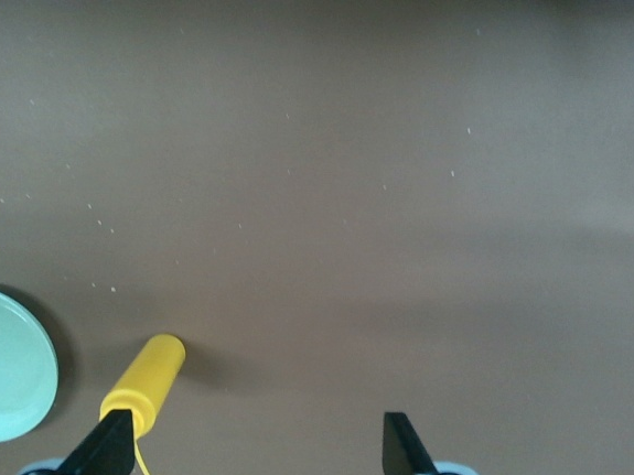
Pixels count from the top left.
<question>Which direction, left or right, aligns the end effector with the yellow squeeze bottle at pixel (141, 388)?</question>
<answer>Going by the photo, left.</answer>
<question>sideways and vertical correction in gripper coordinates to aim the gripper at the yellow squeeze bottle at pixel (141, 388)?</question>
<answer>It's 0.121 meters left and 0.075 meters down in the gripper's frame.</answer>
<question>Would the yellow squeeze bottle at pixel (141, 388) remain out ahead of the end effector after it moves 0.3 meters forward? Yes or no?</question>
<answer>No</answer>
